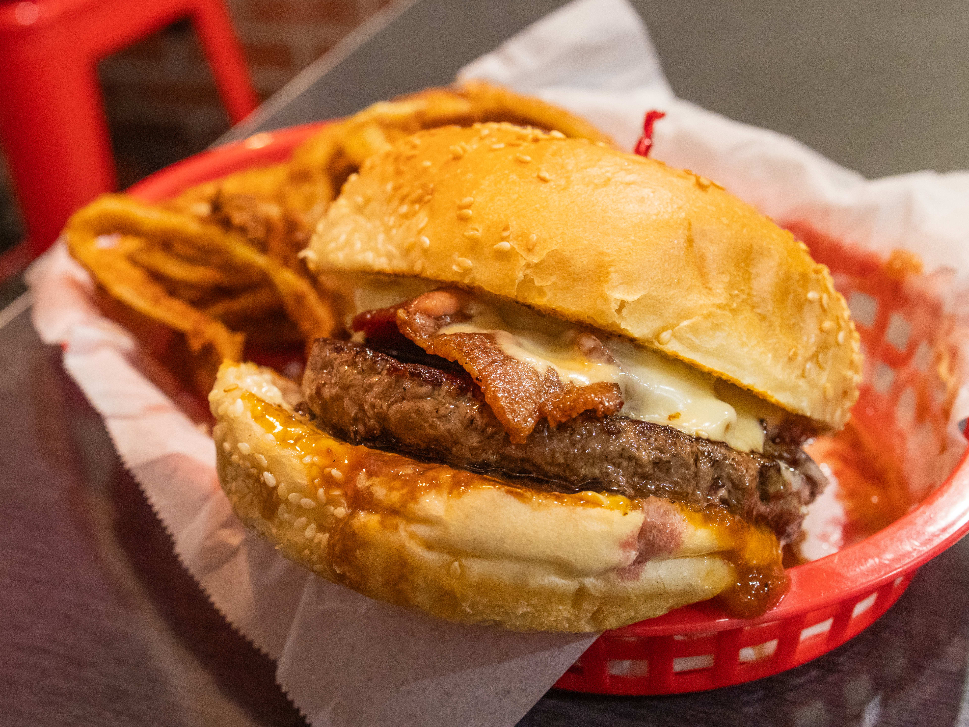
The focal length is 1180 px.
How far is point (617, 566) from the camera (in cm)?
22.2
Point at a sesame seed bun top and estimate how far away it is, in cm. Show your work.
Pixel: (605, 255)
Endpoints: (353, 177), (857, 336)
Span in pixels = √((857 - 353)² + (336 - 177)²) = 528 px
Physical span ≈ 10.8 cm
Distance from the camera = focal length × physical span / span in pixels = 1180 × 10.8 / 528 = 24.1 cm
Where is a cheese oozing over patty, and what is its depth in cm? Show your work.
Pixel: (623, 364)
Endpoints: (356, 275), (778, 419)
Span in pixels = √((778 - 356)² + (419 - 275)²) = 446 px
Physical span ≈ 9.1 cm
Distance from the camera = focal length × physical span / span in pixels = 1180 × 9.1 / 446 = 24.1 cm
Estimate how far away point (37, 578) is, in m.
0.287
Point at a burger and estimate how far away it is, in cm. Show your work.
Pixel: (544, 390)
Endpoints: (214, 414), (859, 365)
Span in pixels = √((859 - 214)² + (414 - 365)²) = 647 px
Physical span ≈ 13.0 cm
Distance from the camera = focal length × physical span / span in pixels = 1180 × 13.0 / 647 = 23.7 cm
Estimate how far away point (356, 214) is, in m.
0.278
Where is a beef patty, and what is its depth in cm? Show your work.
Pixel: (547, 455)
Endpoints: (303, 385), (811, 497)
Span in pixels = √((811 - 303)² + (497 - 385)²) = 520 px
Physical span ≈ 10.4 cm
Distance from the camera = focal length × physical span / span in pixels = 1180 × 10.4 / 520 = 23.6 cm
